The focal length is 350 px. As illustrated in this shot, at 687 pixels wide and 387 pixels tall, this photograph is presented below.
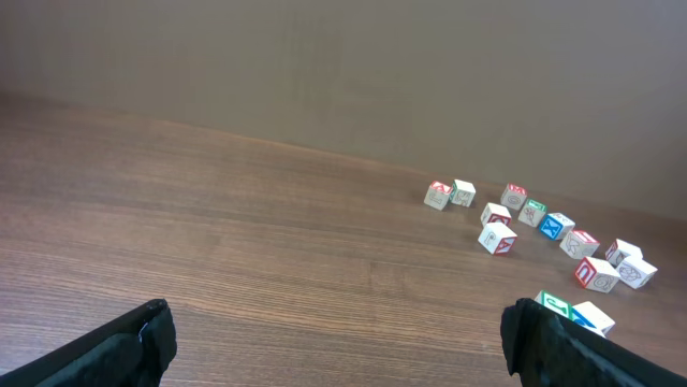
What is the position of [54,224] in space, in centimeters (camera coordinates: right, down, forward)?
(-27.9, 2.9, 33.2)

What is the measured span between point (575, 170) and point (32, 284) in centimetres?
79.5

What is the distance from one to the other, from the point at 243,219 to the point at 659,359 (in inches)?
18.28

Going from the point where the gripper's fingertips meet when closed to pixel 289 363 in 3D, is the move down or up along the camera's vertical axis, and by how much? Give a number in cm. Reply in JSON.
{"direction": "down", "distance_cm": 9.5}

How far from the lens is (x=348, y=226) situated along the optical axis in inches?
17.24

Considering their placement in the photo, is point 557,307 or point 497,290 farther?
point 497,290

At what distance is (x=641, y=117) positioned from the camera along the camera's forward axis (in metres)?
0.605

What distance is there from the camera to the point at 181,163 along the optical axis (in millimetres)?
480

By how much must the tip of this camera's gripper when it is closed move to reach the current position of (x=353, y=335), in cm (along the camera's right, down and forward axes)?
(0.9, 8.7, 20.2)

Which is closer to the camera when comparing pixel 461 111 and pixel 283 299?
pixel 283 299

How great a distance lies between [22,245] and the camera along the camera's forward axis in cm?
30.2

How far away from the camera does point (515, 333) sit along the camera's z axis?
0.094 meters

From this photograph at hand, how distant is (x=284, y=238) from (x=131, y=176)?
8.37 inches

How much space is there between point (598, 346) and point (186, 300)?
11.59 inches

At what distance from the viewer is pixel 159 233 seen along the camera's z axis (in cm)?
35.1

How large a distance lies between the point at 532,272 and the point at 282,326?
12.82 inches

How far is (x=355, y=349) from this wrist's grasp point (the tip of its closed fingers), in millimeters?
213

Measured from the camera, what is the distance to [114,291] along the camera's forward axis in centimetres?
28.2

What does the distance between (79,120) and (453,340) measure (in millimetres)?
592

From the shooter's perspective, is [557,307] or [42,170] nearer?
[557,307]

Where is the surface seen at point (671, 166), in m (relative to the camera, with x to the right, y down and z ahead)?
(0.622, -0.053, 0.655)

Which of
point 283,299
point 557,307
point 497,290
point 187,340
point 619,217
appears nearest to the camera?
point 187,340

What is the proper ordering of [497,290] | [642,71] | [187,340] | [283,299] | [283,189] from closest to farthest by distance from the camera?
1. [187,340]
2. [283,299]
3. [497,290]
4. [283,189]
5. [642,71]

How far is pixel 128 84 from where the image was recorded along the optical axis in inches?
22.22

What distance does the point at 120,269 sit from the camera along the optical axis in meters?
0.304

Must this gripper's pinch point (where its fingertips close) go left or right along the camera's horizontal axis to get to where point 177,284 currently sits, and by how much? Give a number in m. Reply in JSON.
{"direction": "left", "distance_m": 0.144}

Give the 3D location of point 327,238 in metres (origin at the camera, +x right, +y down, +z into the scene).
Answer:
(-0.018, 0.051, 0.407)
